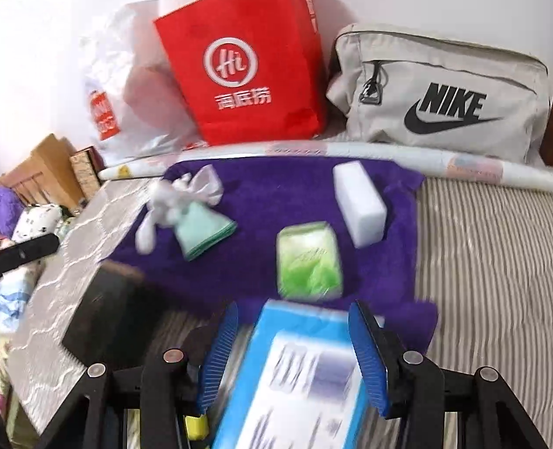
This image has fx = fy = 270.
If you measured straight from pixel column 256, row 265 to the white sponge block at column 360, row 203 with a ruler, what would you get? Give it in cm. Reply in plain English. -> From pixel column 256, row 265 to the white sponge block at column 360, row 203 it is 12.5 cm.
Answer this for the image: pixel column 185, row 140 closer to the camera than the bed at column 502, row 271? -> No.
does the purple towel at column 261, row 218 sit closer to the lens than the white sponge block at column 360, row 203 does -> No.
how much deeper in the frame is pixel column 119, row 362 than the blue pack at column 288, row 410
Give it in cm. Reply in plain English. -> The difference in camera distance, pixel column 119, row 362 minus the blue pack at column 288, row 410, is 7.5 cm.
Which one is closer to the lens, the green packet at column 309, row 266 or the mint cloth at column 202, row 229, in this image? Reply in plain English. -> Of the green packet at column 309, row 266 and the mint cloth at column 202, row 229, the lower depth value goes to the green packet.
